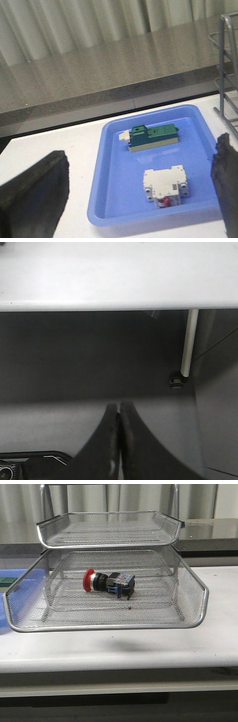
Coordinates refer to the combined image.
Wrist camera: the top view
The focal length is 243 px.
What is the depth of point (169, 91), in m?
0.731
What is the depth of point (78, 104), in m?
0.742
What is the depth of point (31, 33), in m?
1.199
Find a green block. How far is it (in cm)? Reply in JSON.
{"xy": [152, 137], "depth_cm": 56.5}
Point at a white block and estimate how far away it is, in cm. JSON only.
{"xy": [166, 185], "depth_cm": 42.0}
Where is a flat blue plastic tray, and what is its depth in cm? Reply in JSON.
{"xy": [110, 199], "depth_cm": 47.0}
